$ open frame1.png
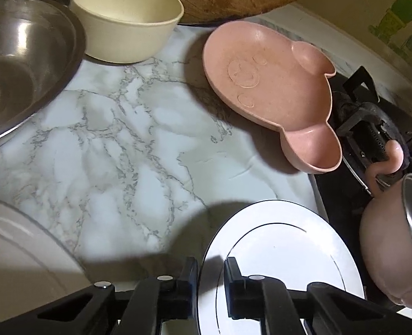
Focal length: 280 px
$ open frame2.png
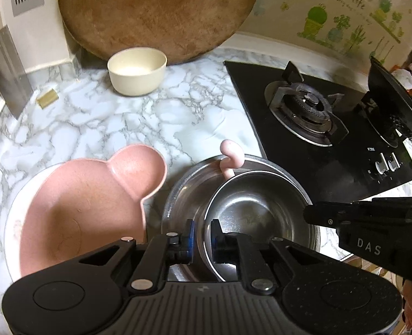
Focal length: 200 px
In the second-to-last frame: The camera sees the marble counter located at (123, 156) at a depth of 215 mm.
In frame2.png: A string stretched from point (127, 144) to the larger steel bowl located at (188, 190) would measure 148 mm.
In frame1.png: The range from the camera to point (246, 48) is 358 mm.
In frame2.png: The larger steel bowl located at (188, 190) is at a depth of 222 mm.
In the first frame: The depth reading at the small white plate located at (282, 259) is 189 mm.
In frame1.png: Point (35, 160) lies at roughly 182 mm from the camera.
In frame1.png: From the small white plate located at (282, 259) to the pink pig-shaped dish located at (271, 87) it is 223 mm.
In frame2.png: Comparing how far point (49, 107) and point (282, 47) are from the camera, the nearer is point (49, 107).
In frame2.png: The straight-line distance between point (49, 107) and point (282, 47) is 669 mm.
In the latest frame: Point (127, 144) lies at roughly 307 mm from the camera.
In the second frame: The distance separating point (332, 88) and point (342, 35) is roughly 230 mm.
